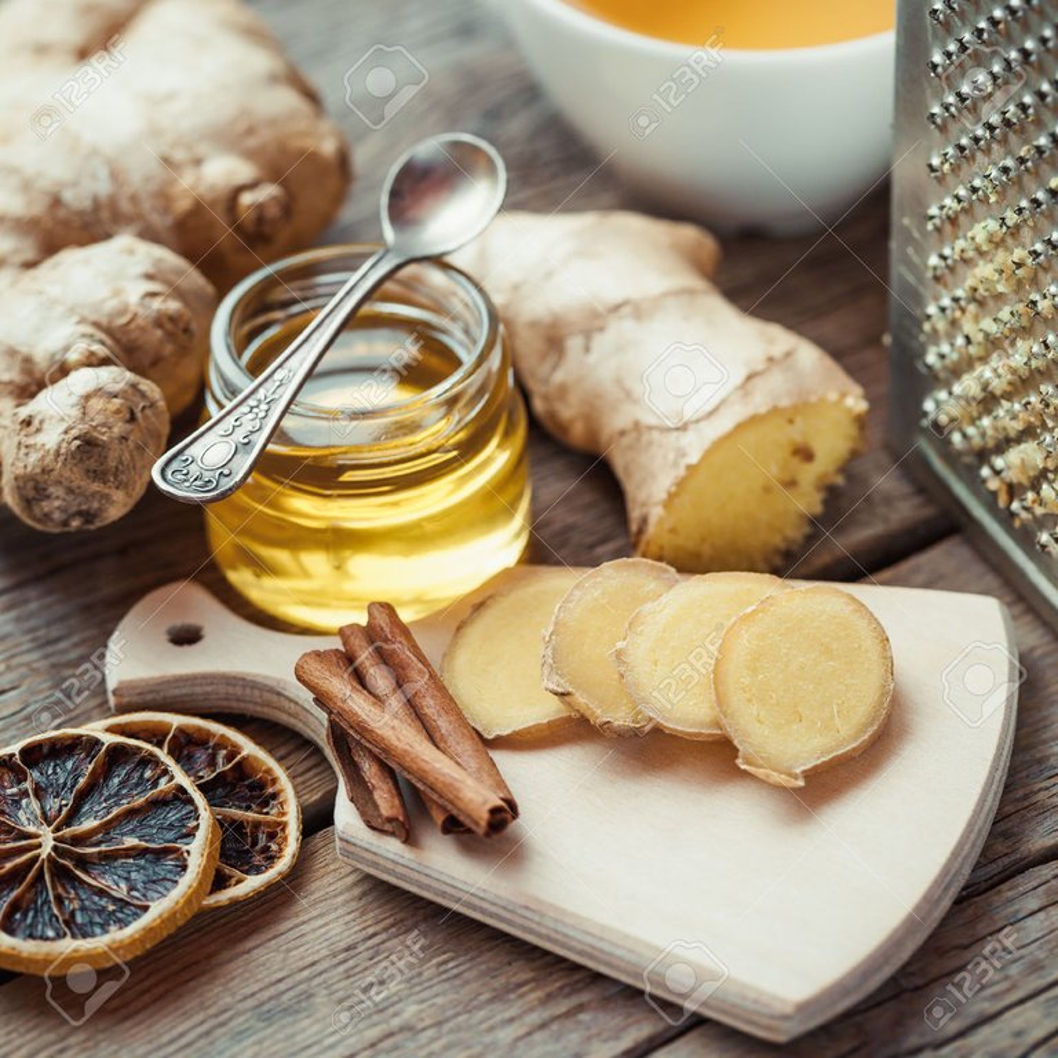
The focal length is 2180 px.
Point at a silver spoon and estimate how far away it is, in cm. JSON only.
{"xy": [411, 232], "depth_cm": 42.4}
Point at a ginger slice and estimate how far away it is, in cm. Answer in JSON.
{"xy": [803, 682], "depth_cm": 36.5}
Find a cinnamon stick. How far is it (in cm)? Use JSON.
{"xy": [401, 744], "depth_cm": 36.6}
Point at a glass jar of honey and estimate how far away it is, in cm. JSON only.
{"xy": [374, 444], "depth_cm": 38.3}
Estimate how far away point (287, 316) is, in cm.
41.7
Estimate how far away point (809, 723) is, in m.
0.362
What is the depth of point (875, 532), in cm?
42.7
